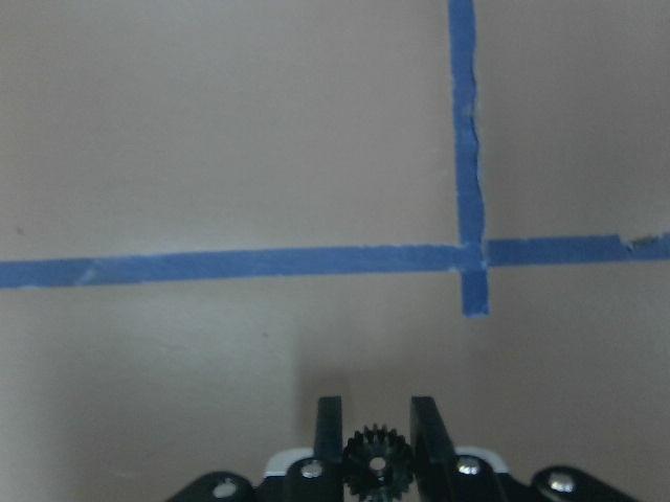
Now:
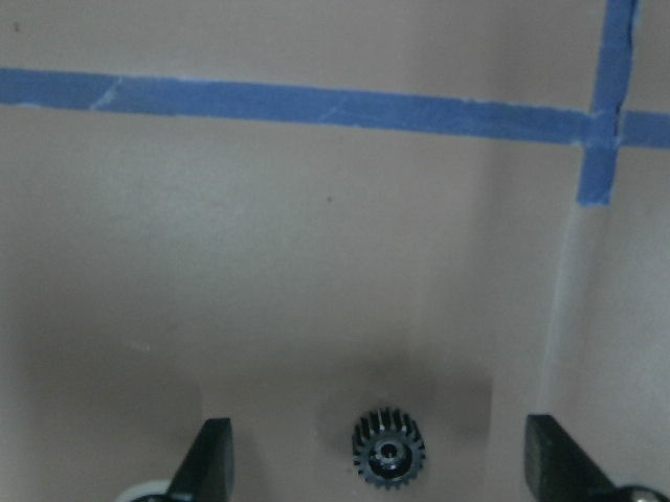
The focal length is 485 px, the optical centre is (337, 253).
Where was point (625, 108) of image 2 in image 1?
[485, 238]
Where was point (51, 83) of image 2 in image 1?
[46, 269]
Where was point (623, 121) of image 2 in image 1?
[486, 249]
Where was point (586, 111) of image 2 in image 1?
[456, 244]
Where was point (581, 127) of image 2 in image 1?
[454, 256]
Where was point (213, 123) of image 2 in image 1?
[170, 286]
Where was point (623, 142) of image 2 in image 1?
[489, 264]
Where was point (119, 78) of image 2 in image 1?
[97, 260]
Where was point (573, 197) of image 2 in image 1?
[459, 311]
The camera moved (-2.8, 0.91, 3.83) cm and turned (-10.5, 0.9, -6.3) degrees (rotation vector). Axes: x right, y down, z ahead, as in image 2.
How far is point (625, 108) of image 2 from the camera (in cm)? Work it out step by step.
Same point in image 1: (485, 238)
Lens distortion: small
With the camera's turn undone = (485, 238) rotated by (10.5, -0.9, 6.3) degrees = (485, 164)
Shift in x = 485 − 625 = -140 px
Pixels from centre = 485 − 337 = 148 px
Depth = (focal length × move right − pixels from centre × move ahead) / shift = (485 × (-2.8) − 148 × 3.83) / (-140) = (-1358 − 566.84) / (-140) = -1924.84 / (-140) = 13.7 cm
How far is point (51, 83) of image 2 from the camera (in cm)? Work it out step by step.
Same point in image 1: (46, 269)
Lens distortion: small
With the camera's turn undone = (46, 269) rotated by (10.5, -0.9, 6.3) degrees = (35, 146)
Shift in y = 146 − 83 = 63 px
Pixels from centre = 146 − 253 = -107 px
Depth = (focal length × move down − pixels from centre × move ahead) / shift = (485 × 0.91 − (-107) × 3.83) / 63 = (441.35 − (-409.81)) / 63 = 851.16 / 63 = 13.5 cm
